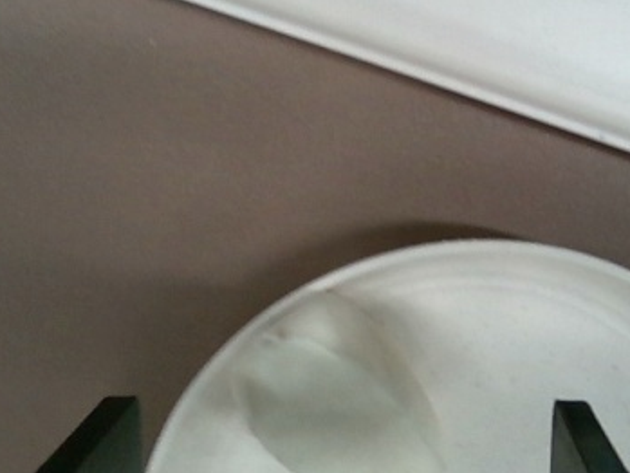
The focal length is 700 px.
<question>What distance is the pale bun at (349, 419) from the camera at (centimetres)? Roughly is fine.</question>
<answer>around 21 centimetres</answer>
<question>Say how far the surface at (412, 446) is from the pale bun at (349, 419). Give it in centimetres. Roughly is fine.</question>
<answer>around 2 centimetres</answer>
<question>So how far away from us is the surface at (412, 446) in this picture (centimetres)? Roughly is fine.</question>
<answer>around 21 centimetres</answer>
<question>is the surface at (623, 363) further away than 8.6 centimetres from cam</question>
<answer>yes</answer>
